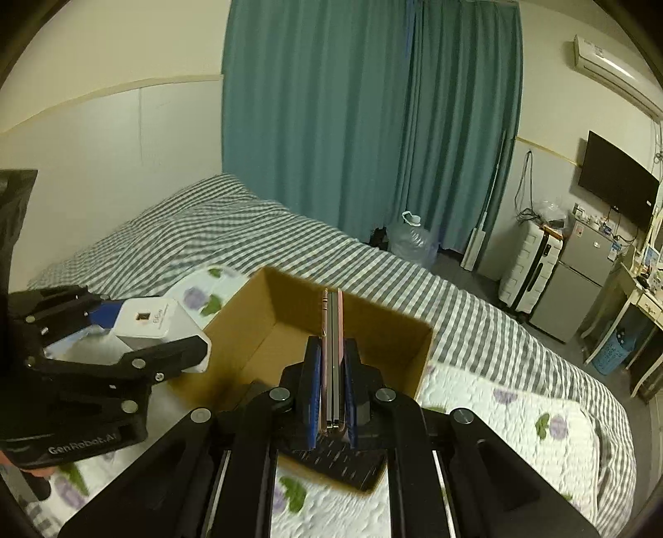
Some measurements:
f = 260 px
Query: Estimate how far from the lens the point at (146, 325) is. (Unit: cm) Tell me briefly.
Result: From where the picture was taken, the point at (146, 325) is about 11.6 cm away.
Query: Find the depth of the point at (303, 186). (Unit: cm) Tell me briefly.
Result: The distance between the lens and the point at (303, 186) is 137.0 cm.
Query: how far away is the point at (533, 294) from the camera in this shot
(Unit: cm) Tell me briefly.
Result: Looking through the camera, the point at (533, 294) is about 125.4 cm away.
Query: The point at (390, 63) further away than the point at (180, 193)? True or false?
Result: True.
